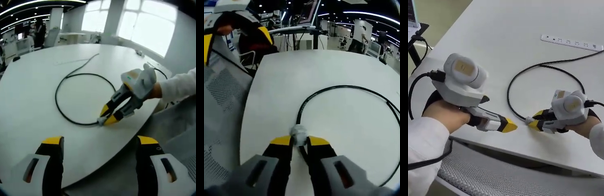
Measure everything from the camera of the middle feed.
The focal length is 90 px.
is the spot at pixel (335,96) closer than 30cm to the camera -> yes
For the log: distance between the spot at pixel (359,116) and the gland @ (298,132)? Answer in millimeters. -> approx. 128mm
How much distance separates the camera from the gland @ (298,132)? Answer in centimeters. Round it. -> approx. 11cm
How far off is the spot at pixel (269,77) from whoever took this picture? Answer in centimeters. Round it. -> approx. 24cm
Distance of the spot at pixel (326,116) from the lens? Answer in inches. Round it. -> approx. 6in
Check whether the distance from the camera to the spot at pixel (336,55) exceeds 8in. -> yes
